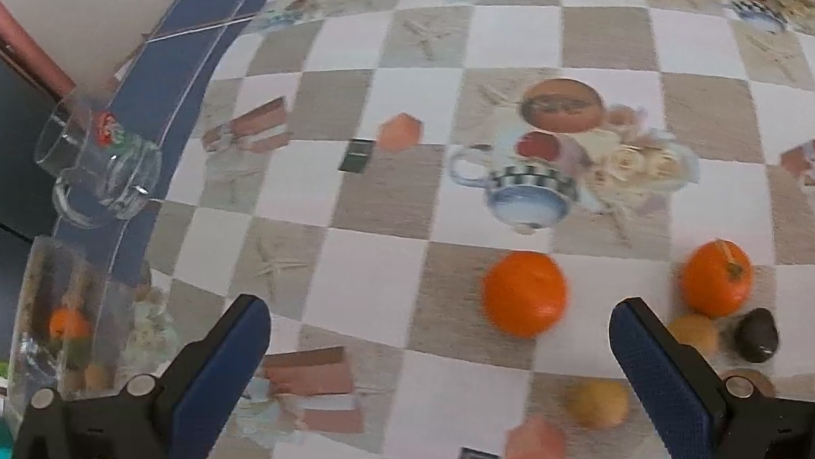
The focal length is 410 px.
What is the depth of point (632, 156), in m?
0.214
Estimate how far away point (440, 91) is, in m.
0.269
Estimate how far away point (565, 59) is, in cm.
25.4
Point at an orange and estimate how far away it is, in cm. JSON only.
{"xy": [523, 296], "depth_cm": 16.7}
